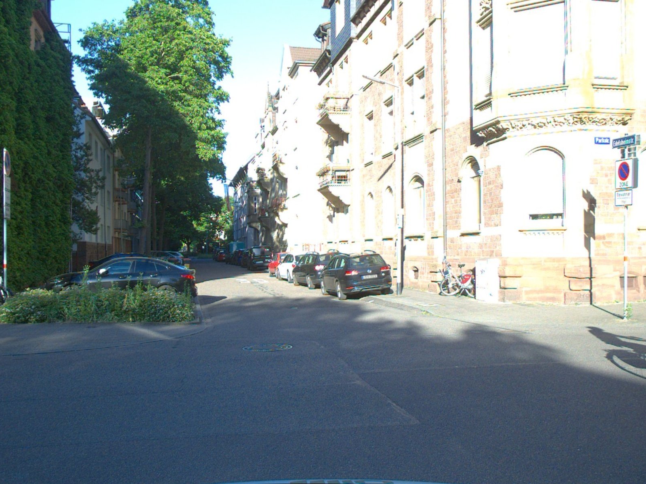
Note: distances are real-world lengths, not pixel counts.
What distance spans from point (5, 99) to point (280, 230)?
40.5m

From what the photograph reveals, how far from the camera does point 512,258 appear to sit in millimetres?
17553

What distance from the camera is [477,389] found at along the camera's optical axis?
6888mm

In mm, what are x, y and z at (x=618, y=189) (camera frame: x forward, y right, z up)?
(14107, 6333, 1075)

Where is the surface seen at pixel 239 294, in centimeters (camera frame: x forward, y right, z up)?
(2437, -314, -186)

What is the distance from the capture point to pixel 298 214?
49952 millimetres

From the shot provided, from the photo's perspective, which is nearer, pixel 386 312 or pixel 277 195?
pixel 386 312

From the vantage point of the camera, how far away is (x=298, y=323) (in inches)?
546

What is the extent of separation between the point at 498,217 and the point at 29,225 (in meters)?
17.6

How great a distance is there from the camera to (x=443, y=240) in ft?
71.5

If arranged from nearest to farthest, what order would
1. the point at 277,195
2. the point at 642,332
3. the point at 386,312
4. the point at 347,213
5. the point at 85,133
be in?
the point at 642,332
the point at 386,312
the point at 347,213
the point at 85,133
the point at 277,195

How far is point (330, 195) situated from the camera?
3554 cm

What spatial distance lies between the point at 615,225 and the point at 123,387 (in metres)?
14.0

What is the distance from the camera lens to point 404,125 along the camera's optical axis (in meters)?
25.2

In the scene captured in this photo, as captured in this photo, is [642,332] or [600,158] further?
[600,158]

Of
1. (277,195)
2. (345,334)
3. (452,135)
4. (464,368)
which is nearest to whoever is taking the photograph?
(464,368)

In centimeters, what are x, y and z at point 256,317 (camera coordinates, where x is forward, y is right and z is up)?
(1589, -163, -175)

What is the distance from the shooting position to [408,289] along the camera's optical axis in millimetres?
22525

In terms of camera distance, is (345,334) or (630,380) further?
(345,334)

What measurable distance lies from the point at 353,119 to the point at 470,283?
15131mm

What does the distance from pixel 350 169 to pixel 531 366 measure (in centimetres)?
2571

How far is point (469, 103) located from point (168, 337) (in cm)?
1227

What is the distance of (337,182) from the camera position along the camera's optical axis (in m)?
33.3
